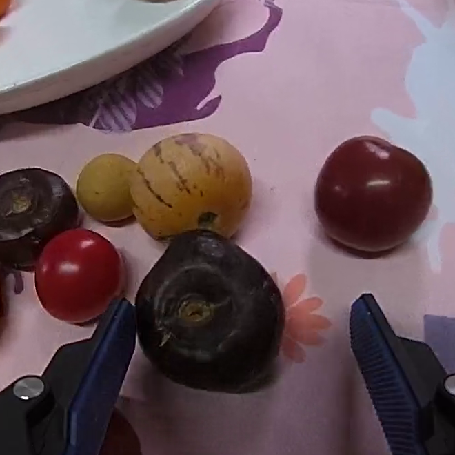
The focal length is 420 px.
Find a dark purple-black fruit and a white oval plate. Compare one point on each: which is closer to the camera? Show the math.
Dark purple-black fruit: at (210, 313), depth ≈ 11.6 cm
White oval plate: at (76, 23), depth ≈ 24.3 cm
Depths: 11.6 < 24.3
Answer: dark purple-black fruit
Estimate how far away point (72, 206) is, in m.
0.151
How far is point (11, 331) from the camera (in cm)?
13.4
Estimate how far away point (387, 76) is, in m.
0.202
